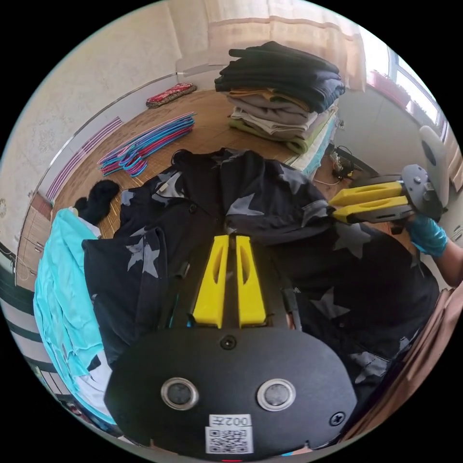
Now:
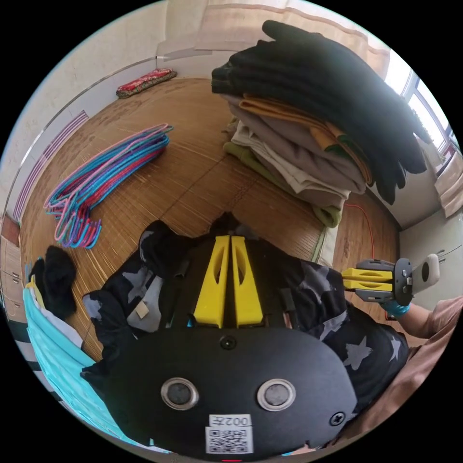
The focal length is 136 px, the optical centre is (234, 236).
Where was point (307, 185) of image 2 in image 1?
[275, 128]
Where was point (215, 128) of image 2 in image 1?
[225, 117]
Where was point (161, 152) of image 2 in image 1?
[190, 130]
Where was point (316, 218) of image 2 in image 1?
[290, 151]
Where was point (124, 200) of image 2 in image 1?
[164, 152]
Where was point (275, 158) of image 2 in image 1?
[255, 119]
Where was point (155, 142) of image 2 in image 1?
[186, 121]
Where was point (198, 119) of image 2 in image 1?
[214, 114]
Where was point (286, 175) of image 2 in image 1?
[262, 126]
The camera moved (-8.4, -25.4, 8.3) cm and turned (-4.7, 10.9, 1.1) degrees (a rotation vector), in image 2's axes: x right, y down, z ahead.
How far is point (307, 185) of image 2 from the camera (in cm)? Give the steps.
Match in image 1: (275, 128)
Lens distortion: too large to triangulate
Depth by eye: about 23.7 cm
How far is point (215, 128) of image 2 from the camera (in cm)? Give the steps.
Match in image 1: (225, 117)
Lens distortion: too large to triangulate
Depth by eye: about 35.7 cm
